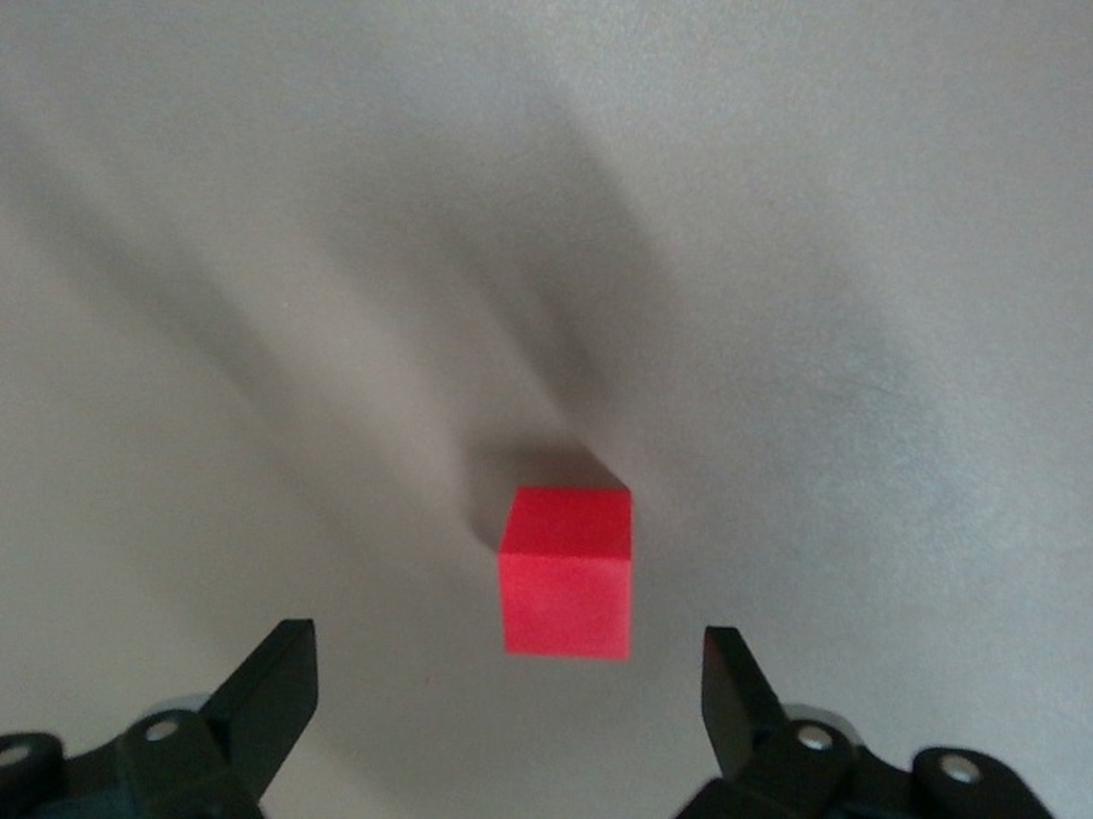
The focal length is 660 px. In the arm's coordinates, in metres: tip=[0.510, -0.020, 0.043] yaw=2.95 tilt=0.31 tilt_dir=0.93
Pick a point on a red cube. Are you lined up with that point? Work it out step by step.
Red cube: pixel (564, 558)
Spot straight below the gripper: (513, 652)
Offset right in the picture: about 0.014 m
Offset up in the picture: about 0.030 m
Picture right, in the arm's axes = (cos(yaw), sin(yaw)) = (cos(2.95), sin(2.95)) = (-0.982, 0.190)
Picture up, in the arm's axes = (-sin(yaw), cos(yaw)) = (-0.190, -0.982)
Move = offset right * picture right + offset up * picture up = 0.014 * (-0.982, 0.190) + 0.030 * (-0.190, -0.982) = (-0.019, -0.027) m
Goal = tip + move = (0.510, -0.020) + (-0.019, -0.027) = (0.491, -0.047) m
Length of the move = sqrt((-0.019)^2 + (-0.027)^2) = 0.033 m
Lined up (within 0.02 m)? 0.033 >= 0.02, so no
